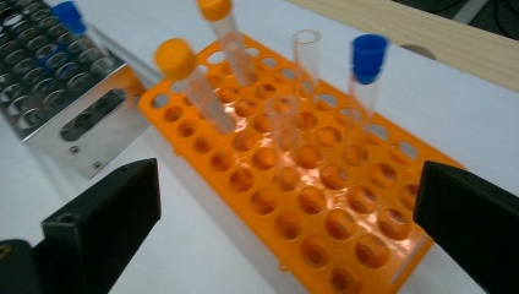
A ruler laid along the blue cap @ <370, 44> would read about 2 cm.
The orange rack @ <328, 212> appears at a camera distance of 17 cm.
From the lens, the orange-capped tube @ <175, 60> is about 14 cm away.
Measured from the camera, the blue cap @ <370, 44> is 12 cm away.
